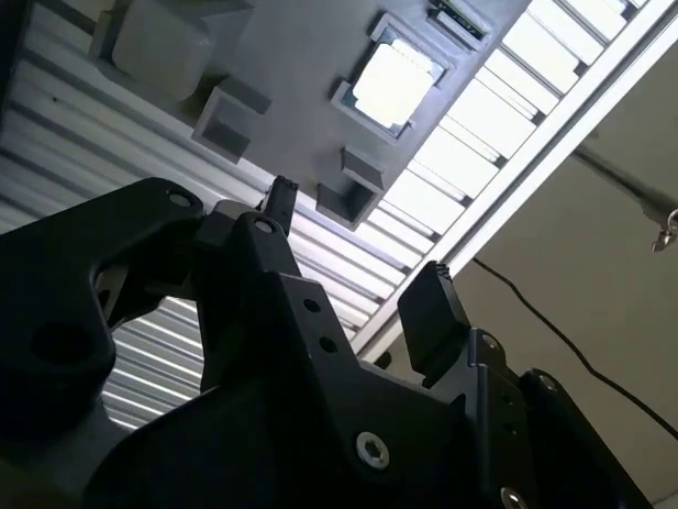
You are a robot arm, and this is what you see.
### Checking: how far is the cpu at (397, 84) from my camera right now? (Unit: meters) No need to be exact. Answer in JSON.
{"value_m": 0.28}

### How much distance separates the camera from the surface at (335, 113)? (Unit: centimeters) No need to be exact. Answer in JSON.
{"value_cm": 31}

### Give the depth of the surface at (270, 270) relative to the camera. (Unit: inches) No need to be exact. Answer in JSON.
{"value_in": 4}

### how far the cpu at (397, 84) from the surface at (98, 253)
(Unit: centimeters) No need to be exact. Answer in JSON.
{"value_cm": 25}

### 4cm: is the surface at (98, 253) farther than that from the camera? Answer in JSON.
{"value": true}

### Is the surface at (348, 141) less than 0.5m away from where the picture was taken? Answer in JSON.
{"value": true}

